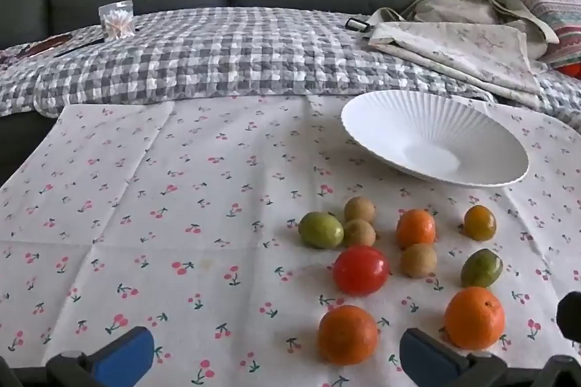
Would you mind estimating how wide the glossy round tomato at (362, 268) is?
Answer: Measured across, the glossy round tomato at (362, 268) comes to 3.7 centimetres.
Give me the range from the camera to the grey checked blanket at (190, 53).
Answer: In this image, the depth of the grey checked blanket at (190, 53) is roughly 50.7 centimetres.
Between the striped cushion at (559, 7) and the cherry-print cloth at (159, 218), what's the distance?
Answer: The distance separating the striped cushion at (559, 7) and the cherry-print cloth at (159, 218) is roughly 85.1 centimetres.
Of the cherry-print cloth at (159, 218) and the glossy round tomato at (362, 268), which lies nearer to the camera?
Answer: Comparing how far the cherry-print cloth at (159, 218) and the glossy round tomato at (362, 268) are from the camera, the nearer is the glossy round tomato.
